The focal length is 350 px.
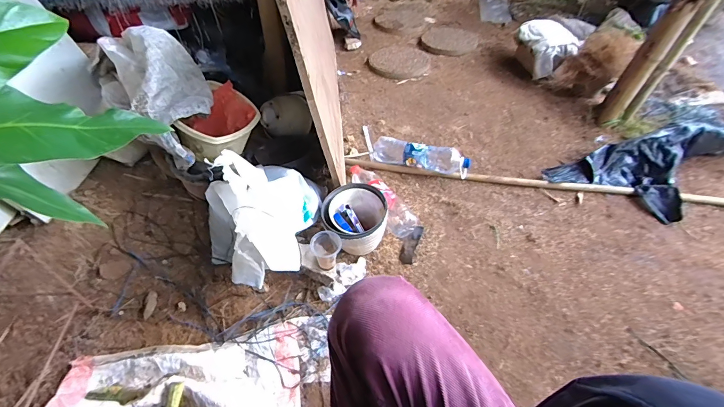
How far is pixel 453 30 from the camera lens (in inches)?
77.93

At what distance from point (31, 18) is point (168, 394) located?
712 mm

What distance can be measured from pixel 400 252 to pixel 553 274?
0.41 meters

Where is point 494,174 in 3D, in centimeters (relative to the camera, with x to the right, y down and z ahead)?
(46.6, -10.2, 121.5)

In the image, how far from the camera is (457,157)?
1149 millimetres

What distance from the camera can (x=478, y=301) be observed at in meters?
0.89

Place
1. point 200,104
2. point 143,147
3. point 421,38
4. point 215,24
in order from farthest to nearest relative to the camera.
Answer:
point 421,38 > point 215,24 > point 143,147 > point 200,104

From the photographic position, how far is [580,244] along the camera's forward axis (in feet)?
3.25

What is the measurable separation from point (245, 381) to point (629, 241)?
3.631 ft

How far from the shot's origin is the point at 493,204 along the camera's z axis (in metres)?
1.12

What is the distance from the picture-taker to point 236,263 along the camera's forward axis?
833 millimetres

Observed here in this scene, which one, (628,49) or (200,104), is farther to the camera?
(628,49)

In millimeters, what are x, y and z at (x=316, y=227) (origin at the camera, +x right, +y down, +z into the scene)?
(-138, 72, 1048)

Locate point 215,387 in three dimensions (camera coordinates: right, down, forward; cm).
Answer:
(-32.2, 40.3, 75.7)

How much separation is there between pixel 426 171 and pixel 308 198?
451 millimetres

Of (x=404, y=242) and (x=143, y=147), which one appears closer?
(x=404, y=242)

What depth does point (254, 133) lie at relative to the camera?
1238mm

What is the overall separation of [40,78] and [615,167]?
186.6cm

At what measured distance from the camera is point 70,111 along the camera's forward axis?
0.40 m

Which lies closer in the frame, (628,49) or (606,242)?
(606,242)

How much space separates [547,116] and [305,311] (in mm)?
1214

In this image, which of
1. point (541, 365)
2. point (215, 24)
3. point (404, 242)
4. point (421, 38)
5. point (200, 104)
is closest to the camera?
point (541, 365)

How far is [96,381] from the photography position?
0.78m
